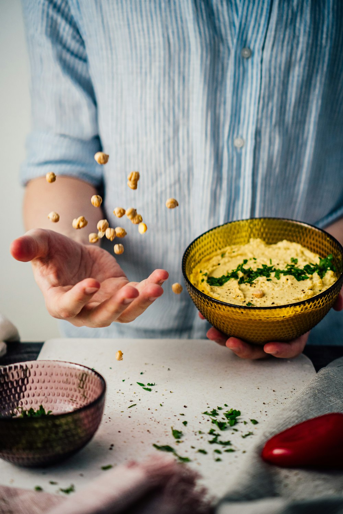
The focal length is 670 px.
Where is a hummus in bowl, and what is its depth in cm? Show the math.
Location: (263, 274)
Edge pixels: (189, 277), (334, 273)
Size in pixels = √((334 − 189)² + (277 − 273)²) = 145 px
True size ≈ 14.3 cm
Depth = focal length × true size ÷ size in pixels = 670 × 14.3 ÷ 145 = 66.1 cm
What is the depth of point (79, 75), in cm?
81.5
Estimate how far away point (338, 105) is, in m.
0.797
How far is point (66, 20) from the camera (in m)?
0.790
